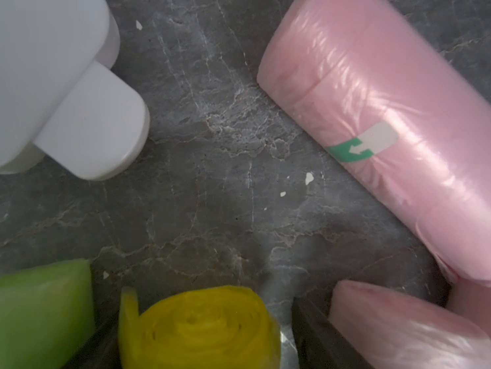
Prompt: If the longer pink roll slid into the white plastic gadget, which way would the white plastic gadget get knocked from the camera's view, right or left? Return JSON.
Response: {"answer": "left"}

Prompt: Project the centers of the white plastic gadget and the longer pink roll onto the image's horizontal axis. Which end of the resulting interval, right or left, comes from the white plastic gadget? Return JSON.
Response: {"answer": "left"}

